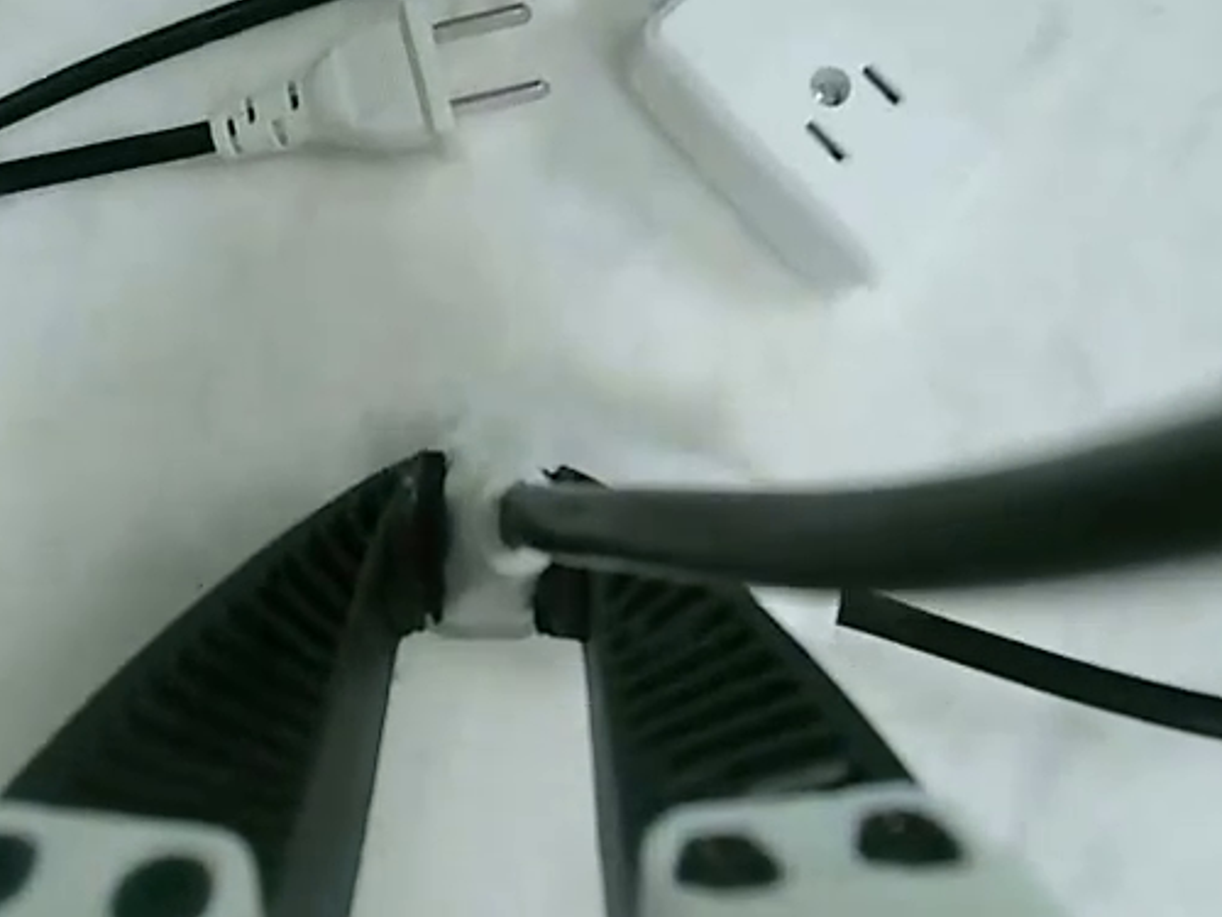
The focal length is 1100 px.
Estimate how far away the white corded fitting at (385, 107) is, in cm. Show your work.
True size ≈ 2.1 cm
Opposite edges: (352, 32), (405, 151)
Size in pixels = √((405 - 352)² + (151 - 32)²) = 130 px
Depth = focal length × true size / size in pixels = 1100 × 2.1 / 130 = 17.8 cm
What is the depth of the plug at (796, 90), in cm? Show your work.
True size ≈ 3.3 cm
Opposite edges: (702, 178), (871, 22)
Size in pixels = √((871 - 702)² + (178 - 22)²) = 230 px
Depth = focal length × true size / size in pixels = 1100 × 3.3 / 230 = 15.8 cm
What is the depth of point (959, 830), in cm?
7.6
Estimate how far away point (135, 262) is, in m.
0.178
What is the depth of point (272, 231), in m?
0.178
